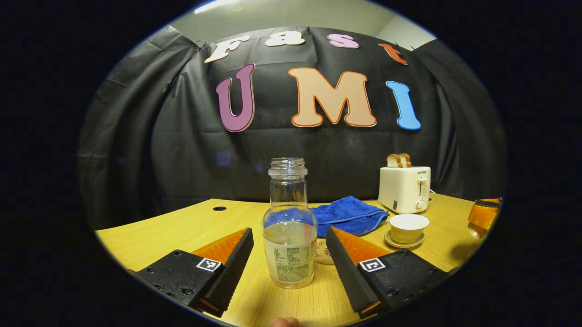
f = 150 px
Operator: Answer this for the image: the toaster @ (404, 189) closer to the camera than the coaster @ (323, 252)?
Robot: no
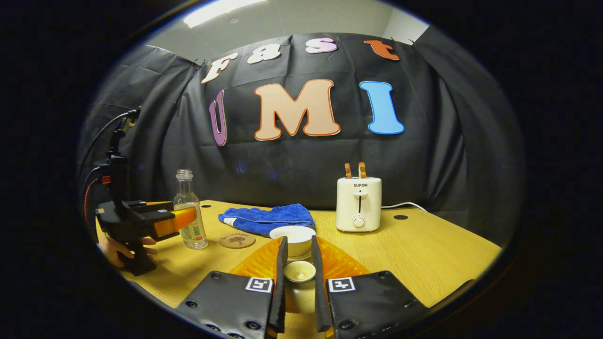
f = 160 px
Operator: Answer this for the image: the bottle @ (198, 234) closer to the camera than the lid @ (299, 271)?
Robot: no
